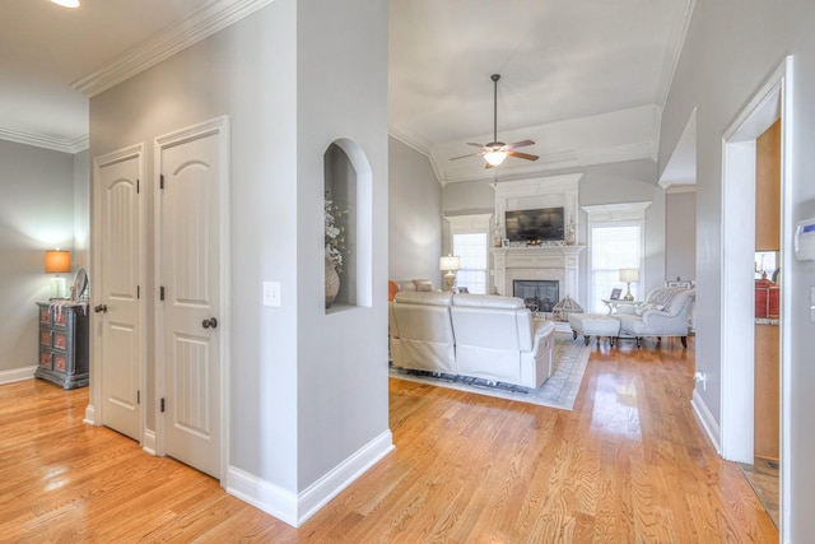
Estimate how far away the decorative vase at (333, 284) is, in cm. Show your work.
Edge pixels: (329, 255), (329, 308)
Real size: about 33.6 cm
Size in pixels = 308 - 255 = 53 px
Focal length: about 380 px
Depth = focal length * real size / size in pixels = 380 * 33.6 / 53 = 240.9 cm
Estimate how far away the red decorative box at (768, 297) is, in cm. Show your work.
Edge pixels: (767, 280), (767, 319)
Real size: about 25.2 cm
Size in pixels = 319 - 280 = 39 px
Depth = focal length * real size / size in pixels = 380 * 25.2 / 39 = 245.5 cm
